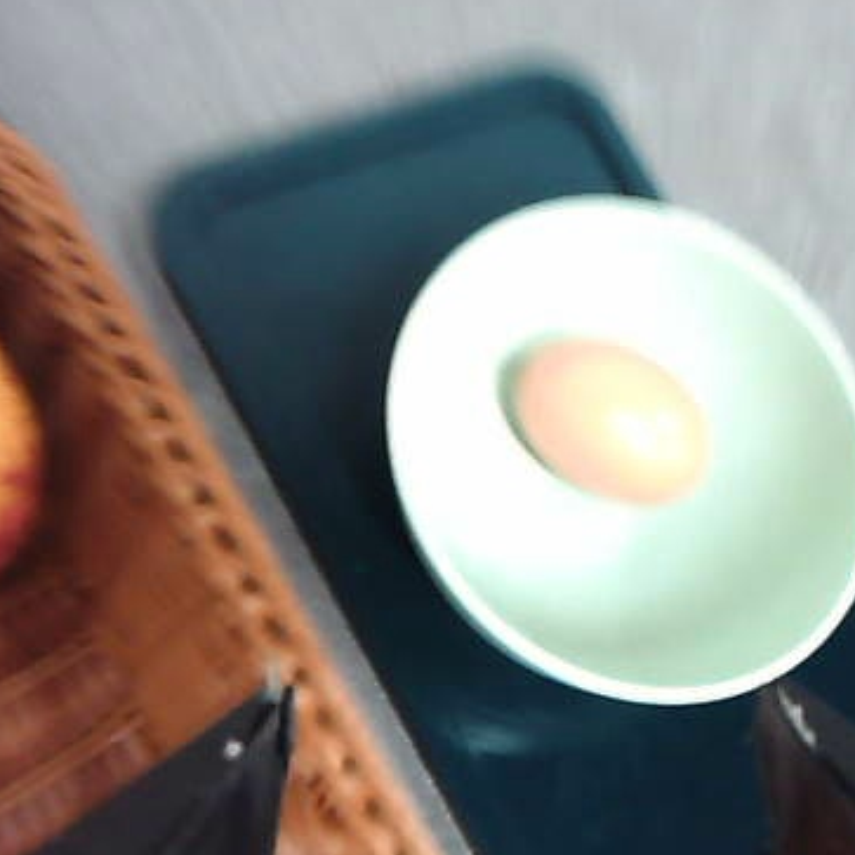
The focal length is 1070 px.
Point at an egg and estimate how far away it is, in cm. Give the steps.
Pixel: (597, 411)
Endpoints: (514, 373), (706, 469)
Apparent span = sqrt((706 - 514)^2 + (469 - 373)^2) = 215 px
True span ≈ 6.3 cm
Depth = focal length * true span / apparent span = 1070 * 6.3 / 215 = 31.4 cm
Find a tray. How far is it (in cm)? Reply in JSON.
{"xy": [613, 823], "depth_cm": 30.3}
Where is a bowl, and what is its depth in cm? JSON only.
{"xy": [691, 599], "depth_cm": 31.0}
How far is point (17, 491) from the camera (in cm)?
23.3
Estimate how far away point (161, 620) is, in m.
0.249
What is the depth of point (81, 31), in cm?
33.3
